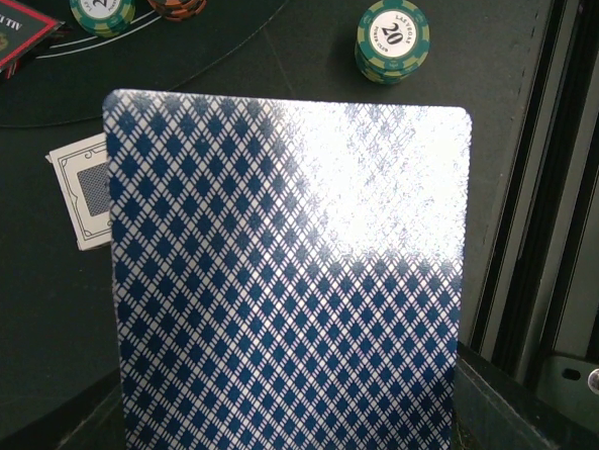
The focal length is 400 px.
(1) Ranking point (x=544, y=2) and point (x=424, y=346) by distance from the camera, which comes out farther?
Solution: point (x=544, y=2)
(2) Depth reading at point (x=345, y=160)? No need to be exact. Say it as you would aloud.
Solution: sixty-eight millimetres
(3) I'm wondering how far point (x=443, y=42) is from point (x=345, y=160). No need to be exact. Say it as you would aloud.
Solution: two hundred twenty-one millimetres
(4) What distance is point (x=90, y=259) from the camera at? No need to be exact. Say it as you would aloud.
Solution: two hundred sixty-four millimetres
